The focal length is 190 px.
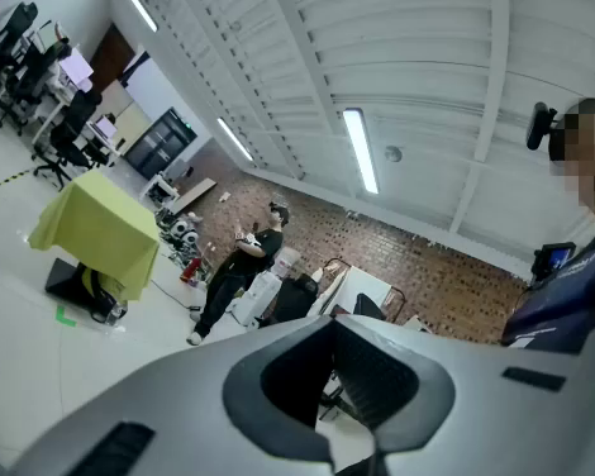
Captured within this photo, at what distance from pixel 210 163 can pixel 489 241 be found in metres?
8.666

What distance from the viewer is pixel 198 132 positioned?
8.249 metres

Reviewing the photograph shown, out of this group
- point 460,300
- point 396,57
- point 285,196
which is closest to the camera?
point 396,57

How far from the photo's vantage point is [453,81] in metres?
0.927

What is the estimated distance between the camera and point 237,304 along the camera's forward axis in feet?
9.175

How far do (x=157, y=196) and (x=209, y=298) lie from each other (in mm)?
5795

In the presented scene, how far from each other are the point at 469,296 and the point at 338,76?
3.080 metres

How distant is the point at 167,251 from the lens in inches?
126.79

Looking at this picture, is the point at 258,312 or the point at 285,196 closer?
the point at 258,312

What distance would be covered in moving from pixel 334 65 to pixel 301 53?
371mm

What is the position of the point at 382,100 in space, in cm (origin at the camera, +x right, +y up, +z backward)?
(85.4, 143.0, -155.5)

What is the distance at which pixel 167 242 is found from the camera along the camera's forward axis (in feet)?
11.866

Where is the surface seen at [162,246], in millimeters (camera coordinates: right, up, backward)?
(-2458, -190, -3222)

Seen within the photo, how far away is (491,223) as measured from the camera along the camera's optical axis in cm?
175.7

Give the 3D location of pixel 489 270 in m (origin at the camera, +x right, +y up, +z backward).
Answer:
(2.466, -0.503, -1.765)

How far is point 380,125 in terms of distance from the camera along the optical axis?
1.863m

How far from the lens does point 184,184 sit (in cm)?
738.3

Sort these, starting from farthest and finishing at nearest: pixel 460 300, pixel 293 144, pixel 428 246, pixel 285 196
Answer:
pixel 285 196, pixel 293 144, pixel 428 246, pixel 460 300

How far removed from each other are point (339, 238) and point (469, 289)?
201.6 cm

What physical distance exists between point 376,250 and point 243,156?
4544mm

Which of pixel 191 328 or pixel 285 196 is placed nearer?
pixel 191 328

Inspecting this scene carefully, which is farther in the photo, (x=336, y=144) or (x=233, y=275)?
(x=336, y=144)

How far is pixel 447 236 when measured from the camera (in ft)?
7.335
